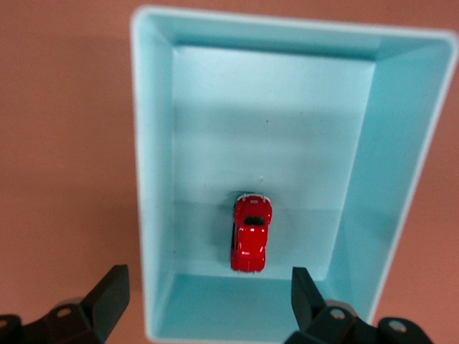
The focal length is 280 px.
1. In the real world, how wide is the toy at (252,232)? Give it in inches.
~1.6 in.
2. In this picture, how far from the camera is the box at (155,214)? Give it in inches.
~10.9 in.
